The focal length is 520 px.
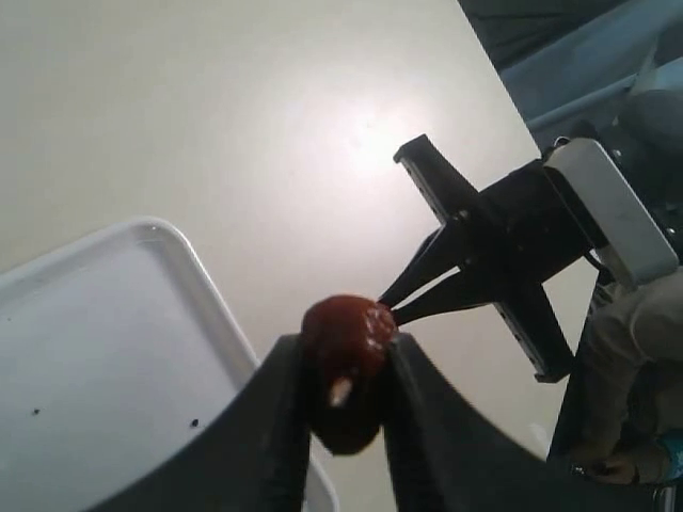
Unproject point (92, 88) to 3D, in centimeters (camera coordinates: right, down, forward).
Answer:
(-16.3, -9.5, 35.0)

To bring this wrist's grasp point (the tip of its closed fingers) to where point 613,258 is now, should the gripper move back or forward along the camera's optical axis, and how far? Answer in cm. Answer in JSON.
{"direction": "forward", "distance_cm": 12.9}

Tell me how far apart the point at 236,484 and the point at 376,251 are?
17.16 inches

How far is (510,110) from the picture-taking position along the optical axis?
803 millimetres

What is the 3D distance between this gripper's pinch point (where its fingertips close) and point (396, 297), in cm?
14.7

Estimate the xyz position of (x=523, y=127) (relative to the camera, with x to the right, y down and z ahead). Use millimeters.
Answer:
(284, -163, 816)

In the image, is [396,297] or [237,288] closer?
[396,297]

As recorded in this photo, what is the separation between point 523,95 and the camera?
222.3 cm

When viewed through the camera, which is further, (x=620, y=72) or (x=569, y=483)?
(x=620, y=72)

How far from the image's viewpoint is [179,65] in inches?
15.88

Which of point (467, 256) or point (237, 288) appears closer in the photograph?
point (467, 256)

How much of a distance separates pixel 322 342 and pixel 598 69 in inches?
85.95

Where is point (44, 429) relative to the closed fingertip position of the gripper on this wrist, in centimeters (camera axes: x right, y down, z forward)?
(-15.4, 7.0, 15.4)

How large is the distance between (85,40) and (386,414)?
349 mm

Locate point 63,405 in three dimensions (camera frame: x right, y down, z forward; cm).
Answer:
(-14.7, 9.2, 28.3)

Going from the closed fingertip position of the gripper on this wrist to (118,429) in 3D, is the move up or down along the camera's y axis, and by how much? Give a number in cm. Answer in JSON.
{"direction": "down", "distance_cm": 7.9}

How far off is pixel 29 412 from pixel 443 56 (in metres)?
0.620

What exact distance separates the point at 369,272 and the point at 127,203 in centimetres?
22.3

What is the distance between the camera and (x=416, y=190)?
0.570 metres

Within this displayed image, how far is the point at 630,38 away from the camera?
1.882 meters

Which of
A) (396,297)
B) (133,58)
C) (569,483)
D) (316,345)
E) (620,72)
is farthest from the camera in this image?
(620,72)

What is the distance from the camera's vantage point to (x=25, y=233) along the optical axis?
0.297 meters

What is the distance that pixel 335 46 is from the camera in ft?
1.793

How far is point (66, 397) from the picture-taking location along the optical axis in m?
0.285

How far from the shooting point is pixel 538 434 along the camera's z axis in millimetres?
596

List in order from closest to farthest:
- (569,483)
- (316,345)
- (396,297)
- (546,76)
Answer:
(569,483), (316,345), (396,297), (546,76)

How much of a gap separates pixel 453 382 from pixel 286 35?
37.1 centimetres
